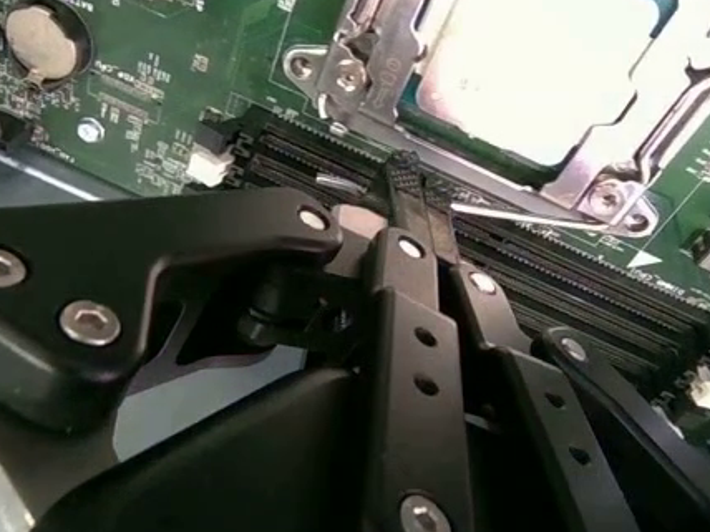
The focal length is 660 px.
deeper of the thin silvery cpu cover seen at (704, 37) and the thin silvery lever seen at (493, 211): The thin silvery lever
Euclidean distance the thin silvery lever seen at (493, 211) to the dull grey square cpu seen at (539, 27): 0.05 meters
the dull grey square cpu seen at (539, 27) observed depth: 0.14 meters
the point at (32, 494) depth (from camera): 0.06 meters
